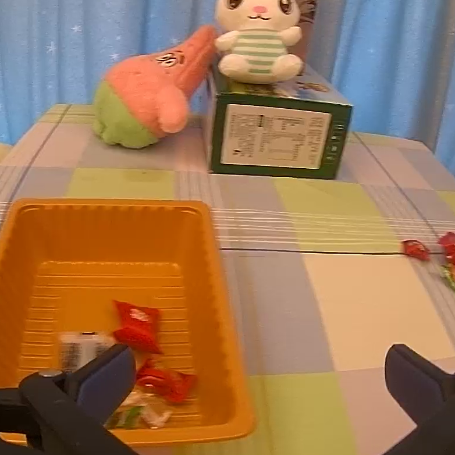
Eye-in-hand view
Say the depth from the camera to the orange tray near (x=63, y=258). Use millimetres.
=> 441mm
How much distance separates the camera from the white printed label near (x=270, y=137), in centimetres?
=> 62.6cm
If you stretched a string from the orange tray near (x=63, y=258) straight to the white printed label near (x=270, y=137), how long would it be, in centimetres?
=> 34.1cm
